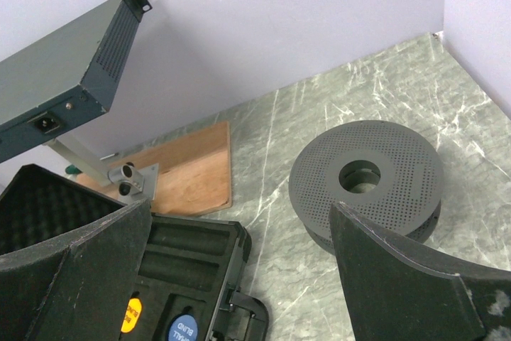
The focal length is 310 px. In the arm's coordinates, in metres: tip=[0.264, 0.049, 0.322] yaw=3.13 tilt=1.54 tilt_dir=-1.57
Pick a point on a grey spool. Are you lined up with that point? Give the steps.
Grey spool: at (369, 166)
Spot straight below the gripper: (350, 330)
Offset right in the image: about 0.073 m
Offset up in the image: about 0.194 m
Image right, in the arm's axes = (cos(yaw), sin(yaw)) = (cos(3.13), sin(3.13)) = (-1.000, 0.012)
Image up, in the arm's axes = (-sin(yaw), cos(yaw)) = (-0.012, -1.000)
Move = offset right * image right + offset up * image up = 0.073 * (-1.000, 0.012) + 0.194 * (-0.012, -1.000) = (-0.075, -0.193) m
New position = tip + move = (0.264, 0.049) + (-0.075, -0.193) = (0.189, -0.144) m
Distance to move = sqrt((-0.075)^2 + (-0.193)^2) = 0.207 m
Lined up (within 0.02 m)? 0.207 >= 0.02, so no
